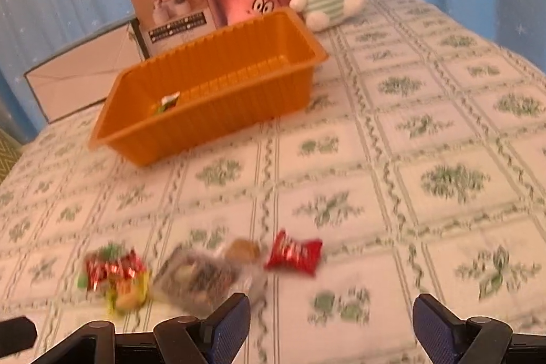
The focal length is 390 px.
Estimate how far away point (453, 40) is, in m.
0.483
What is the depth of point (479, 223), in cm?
25.9
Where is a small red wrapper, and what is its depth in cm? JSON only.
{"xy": [299, 255], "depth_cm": 25.6}
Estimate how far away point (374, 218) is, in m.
0.286
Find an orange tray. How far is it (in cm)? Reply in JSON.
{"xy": [275, 58], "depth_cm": 53.9}
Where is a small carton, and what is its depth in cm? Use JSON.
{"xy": [176, 8], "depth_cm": 58.3}
